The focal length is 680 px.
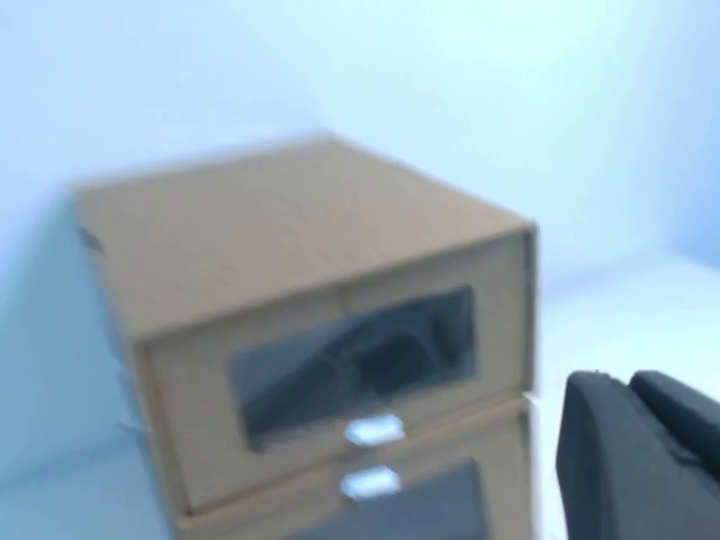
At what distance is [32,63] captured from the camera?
1.993 ft

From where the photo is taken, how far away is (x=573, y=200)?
952 mm

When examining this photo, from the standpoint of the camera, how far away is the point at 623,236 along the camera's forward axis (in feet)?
3.363

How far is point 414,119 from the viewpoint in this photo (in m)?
0.796

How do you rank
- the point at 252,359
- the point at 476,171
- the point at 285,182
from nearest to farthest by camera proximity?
the point at 252,359 < the point at 285,182 < the point at 476,171

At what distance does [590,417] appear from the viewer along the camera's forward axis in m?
0.100

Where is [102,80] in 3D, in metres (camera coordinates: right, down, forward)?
(-0.232, -0.185, 0.638)

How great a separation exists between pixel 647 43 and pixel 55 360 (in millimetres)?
821

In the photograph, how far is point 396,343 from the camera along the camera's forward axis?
46.4 cm

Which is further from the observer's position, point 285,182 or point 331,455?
point 285,182

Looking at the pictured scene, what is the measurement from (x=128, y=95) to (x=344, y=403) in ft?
1.258

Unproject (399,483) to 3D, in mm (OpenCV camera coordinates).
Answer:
(34, 145, 486)

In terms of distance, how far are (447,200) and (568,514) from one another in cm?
44.4

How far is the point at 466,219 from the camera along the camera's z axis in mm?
499

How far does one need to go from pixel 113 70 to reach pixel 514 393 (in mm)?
462

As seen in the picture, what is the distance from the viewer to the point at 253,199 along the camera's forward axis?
0.590m

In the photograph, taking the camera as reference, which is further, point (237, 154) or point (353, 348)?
point (237, 154)

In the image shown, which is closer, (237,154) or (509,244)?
(509,244)

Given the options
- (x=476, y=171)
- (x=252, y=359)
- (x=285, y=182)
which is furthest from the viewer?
(x=476, y=171)

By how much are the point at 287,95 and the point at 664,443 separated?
0.675m

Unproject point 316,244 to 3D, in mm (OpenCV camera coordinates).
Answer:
(-26, -25, 485)

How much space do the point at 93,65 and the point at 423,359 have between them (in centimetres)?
41.2

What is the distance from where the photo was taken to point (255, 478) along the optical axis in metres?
0.435
